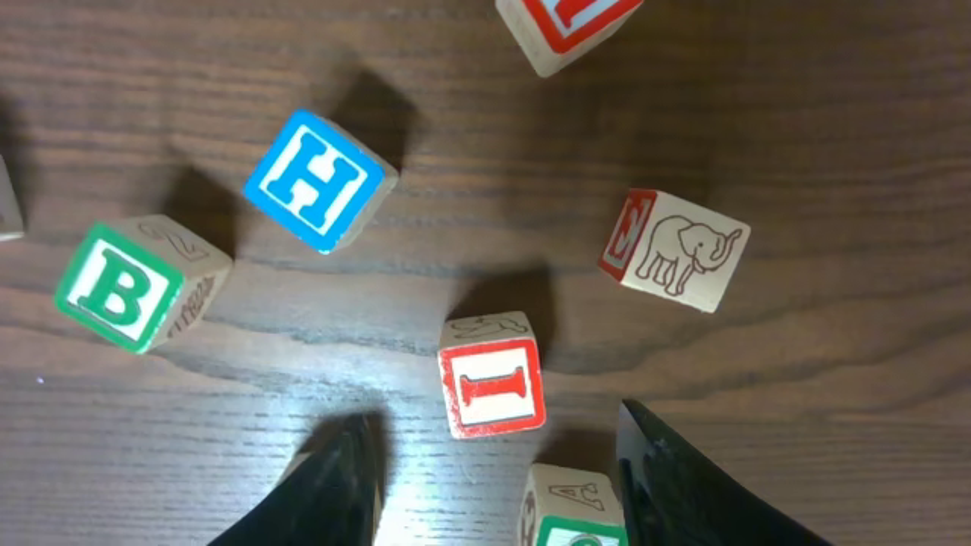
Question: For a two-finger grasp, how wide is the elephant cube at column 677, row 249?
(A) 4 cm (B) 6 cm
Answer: A

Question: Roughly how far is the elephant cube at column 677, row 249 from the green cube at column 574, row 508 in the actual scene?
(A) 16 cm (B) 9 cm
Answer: B

